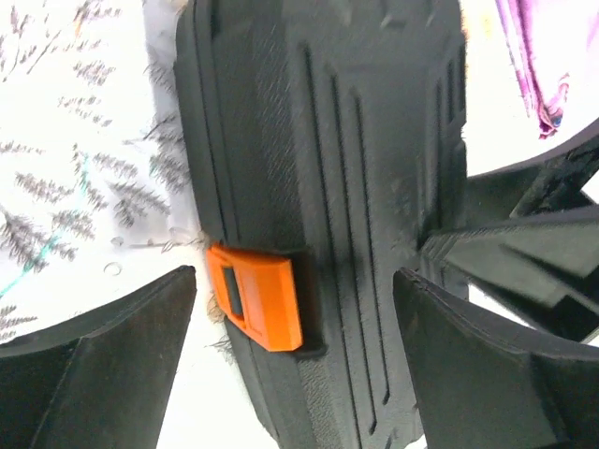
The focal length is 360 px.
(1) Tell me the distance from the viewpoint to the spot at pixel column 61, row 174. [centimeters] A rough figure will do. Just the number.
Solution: 13
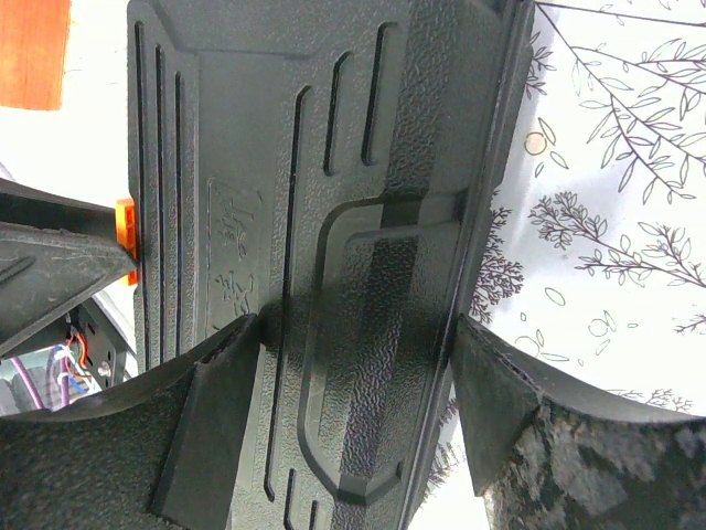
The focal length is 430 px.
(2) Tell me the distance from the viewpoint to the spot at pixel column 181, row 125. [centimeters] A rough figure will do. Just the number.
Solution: 15
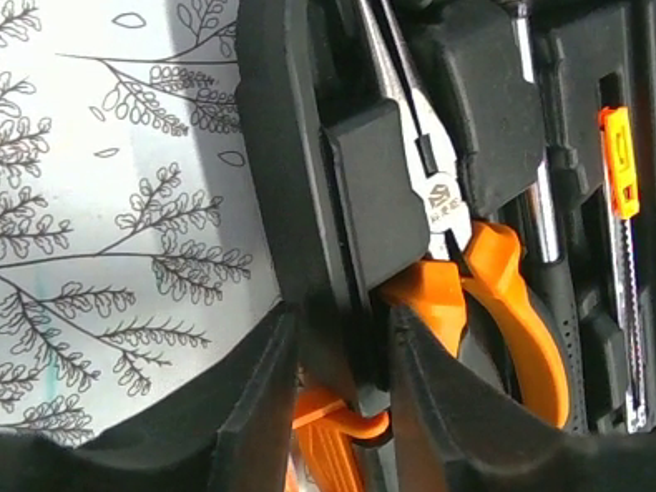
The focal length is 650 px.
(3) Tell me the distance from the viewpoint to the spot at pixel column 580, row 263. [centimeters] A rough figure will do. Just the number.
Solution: 22
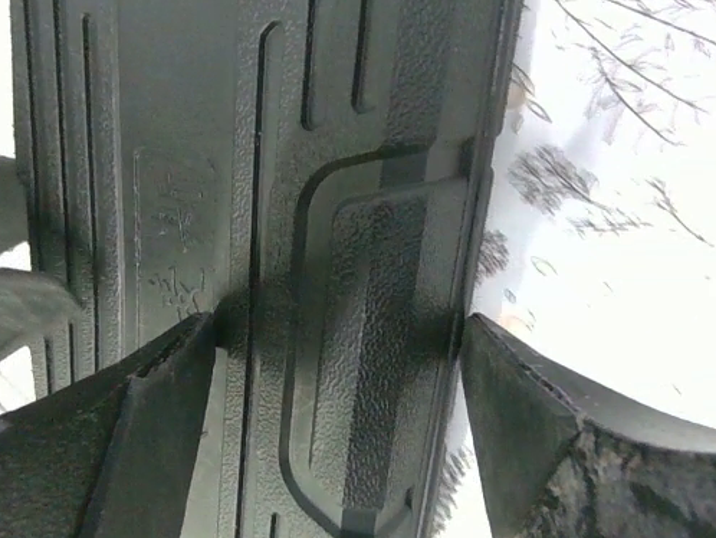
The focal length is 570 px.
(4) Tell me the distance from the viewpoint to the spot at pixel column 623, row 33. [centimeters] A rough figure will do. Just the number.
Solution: 14
